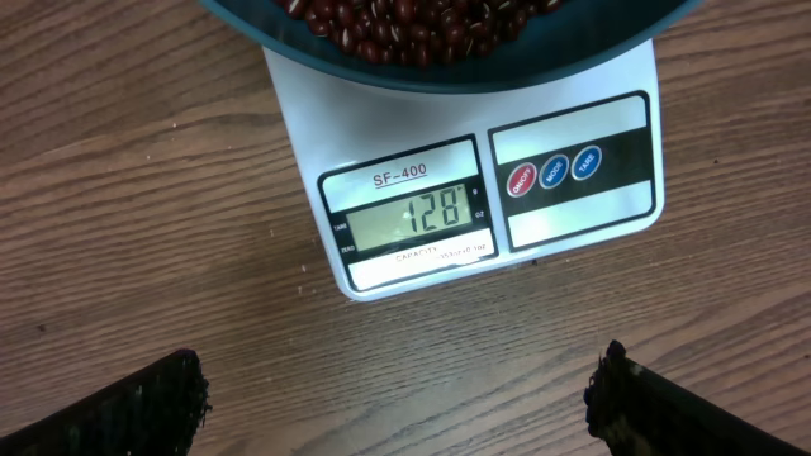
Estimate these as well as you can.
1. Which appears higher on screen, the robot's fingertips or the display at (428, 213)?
The display at (428, 213).
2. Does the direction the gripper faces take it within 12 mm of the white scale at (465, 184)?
Nope.
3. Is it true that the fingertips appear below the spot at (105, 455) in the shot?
Nope.
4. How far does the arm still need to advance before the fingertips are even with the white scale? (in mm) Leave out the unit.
96
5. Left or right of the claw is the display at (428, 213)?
right
